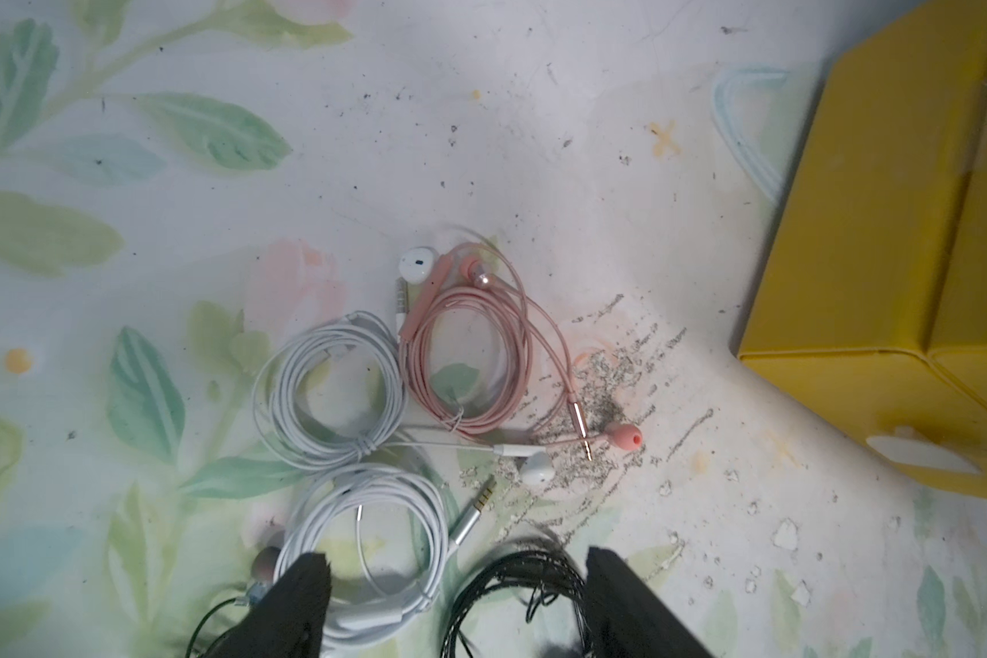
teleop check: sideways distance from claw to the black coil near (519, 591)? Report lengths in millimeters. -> For the black coil near (519, 591): 30mm right.
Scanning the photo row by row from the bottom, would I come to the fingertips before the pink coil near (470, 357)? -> Yes.
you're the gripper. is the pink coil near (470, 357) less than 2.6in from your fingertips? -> no
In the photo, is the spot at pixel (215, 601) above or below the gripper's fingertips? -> The spot at pixel (215, 601) appears below the gripper's fingertips in the photo.
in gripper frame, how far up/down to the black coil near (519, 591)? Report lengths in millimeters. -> Move 92mm down.
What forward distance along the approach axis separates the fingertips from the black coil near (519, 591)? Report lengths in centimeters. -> 4.9cm ahead.
